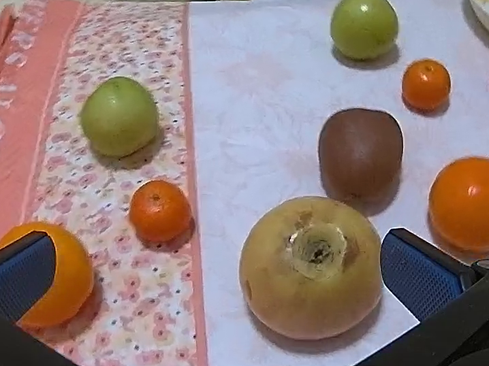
Does the kiwi exceed the width that fits between gripper fingers opened to 2 centimeters?
(A) Yes
(B) No
Answer: (A)
what's the camera-frame offset from the kiwi at pixel (359, 151) to the big yellow pomegranate at pixel (312, 267) (left/right, up/down, forward/back)?
(A) right by 4.0 centimeters, up by 4.7 centimeters and back by 7.0 centimeters
(B) right by 4.0 centimeters, down by 4.7 centimeters and back by 7.0 centimeters
(C) left by 4.0 centimeters, up by 4.7 centimeters and back by 7.0 centimeters
(D) left by 4.0 centimeters, down by 4.7 centimeters and back by 7.0 centimeters
Answer: (D)
